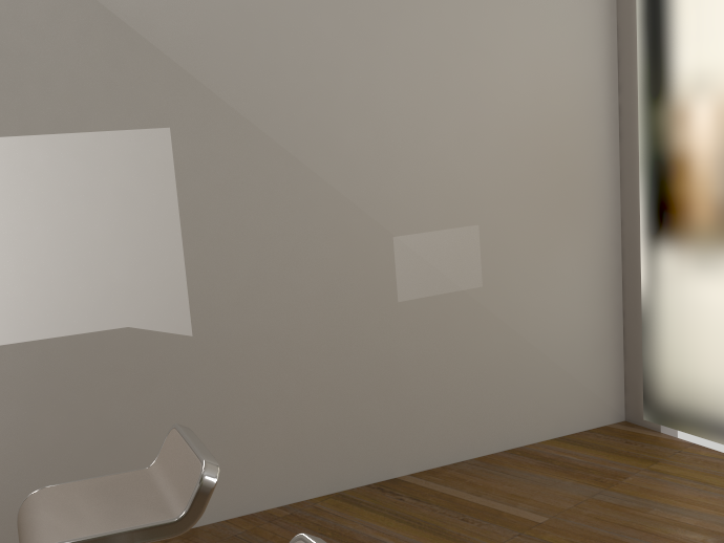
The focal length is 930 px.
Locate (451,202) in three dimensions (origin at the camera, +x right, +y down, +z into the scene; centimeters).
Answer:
(41, -32, 431)

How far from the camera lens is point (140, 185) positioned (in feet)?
11.9

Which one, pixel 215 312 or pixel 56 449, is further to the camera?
pixel 215 312

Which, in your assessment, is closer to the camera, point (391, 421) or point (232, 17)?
point (232, 17)

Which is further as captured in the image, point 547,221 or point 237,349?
point 547,221

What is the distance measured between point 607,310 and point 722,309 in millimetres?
674

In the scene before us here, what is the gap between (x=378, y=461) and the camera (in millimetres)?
4251

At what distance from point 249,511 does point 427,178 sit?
65.7 inches

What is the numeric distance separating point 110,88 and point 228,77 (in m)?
0.48

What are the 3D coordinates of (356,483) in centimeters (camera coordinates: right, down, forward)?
(-3, 96, 421)

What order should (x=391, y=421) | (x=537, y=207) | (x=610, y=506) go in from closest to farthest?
(x=610, y=506), (x=391, y=421), (x=537, y=207)

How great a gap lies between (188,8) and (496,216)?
1.71 m

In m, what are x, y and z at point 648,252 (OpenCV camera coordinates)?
(1.42, -0.10, 4.62)

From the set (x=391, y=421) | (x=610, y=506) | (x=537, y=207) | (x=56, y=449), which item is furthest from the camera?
(x=537, y=207)

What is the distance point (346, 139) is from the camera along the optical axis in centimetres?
403

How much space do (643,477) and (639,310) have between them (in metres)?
0.97

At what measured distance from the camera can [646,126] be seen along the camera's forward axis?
4.54m

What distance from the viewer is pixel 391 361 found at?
4236 millimetres

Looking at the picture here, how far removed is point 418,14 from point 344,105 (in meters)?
0.55

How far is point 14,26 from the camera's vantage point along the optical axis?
3.37 metres

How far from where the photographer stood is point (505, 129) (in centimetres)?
441

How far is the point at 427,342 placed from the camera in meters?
4.32

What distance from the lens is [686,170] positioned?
14.3 feet
